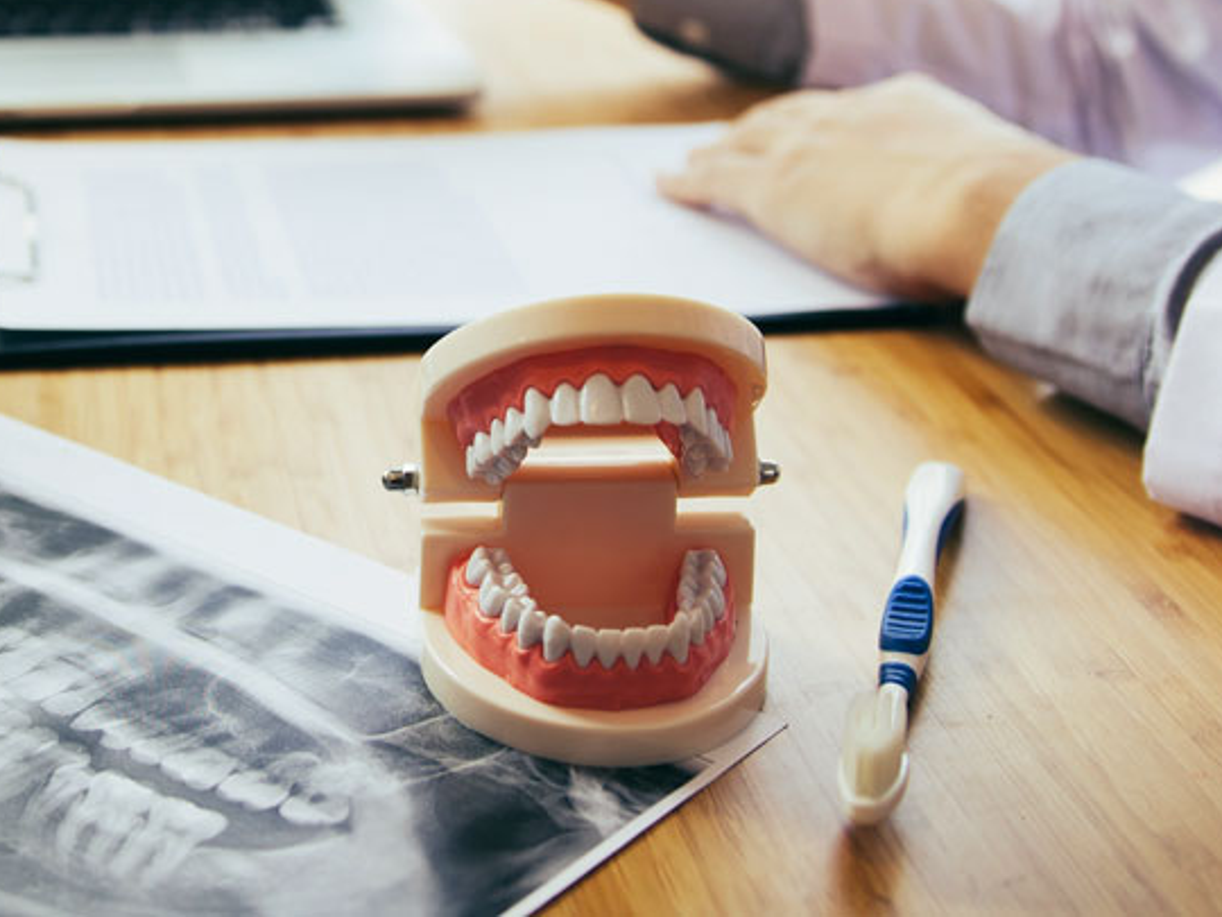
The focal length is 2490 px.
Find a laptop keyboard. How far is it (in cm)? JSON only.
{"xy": [55, 5], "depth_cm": 104.6}
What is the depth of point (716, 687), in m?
0.576
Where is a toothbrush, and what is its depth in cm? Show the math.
Position in the image: (901, 653)
Edge pixels: (861, 825), (942, 463)
Size in pixels = sqrt((942 - 861)**2 + (825 - 463)**2) = 371 px
Real size ~ 8.7 cm
Depth = focal length * real size / size in pixels = 2490 * 8.7 / 371 = 58.4 cm
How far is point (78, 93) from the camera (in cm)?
94.9
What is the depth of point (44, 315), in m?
0.751
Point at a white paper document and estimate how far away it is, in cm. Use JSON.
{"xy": [367, 234], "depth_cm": 82.1}
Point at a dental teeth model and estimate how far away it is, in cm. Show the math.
Position in the image: (591, 526)
Edge pixels: (591, 300), (596, 761)
Size in pixels = sqrt((596 - 591)**2 + (761 - 300)**2) = 461 px
Real size ~ 10.6 cm
Depth = focal length * real size / size in pixels = 2490 * 10.6 / 461 = 57.3 cm
